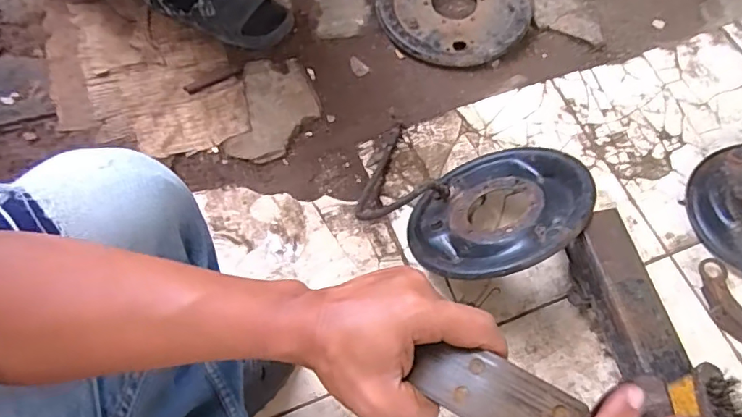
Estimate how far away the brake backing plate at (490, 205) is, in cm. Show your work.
Opposite edges: (409, 250), (591, 178)
Physical size ≈ 28.8 cm
Size in the image = √((591 − 409)² + (250 − 178)²) = 196 px
Focal length ≈ 520 px
Depth = focal length × physical size / size in the image = 520 × 28.8 / 196 = 76.4 cm
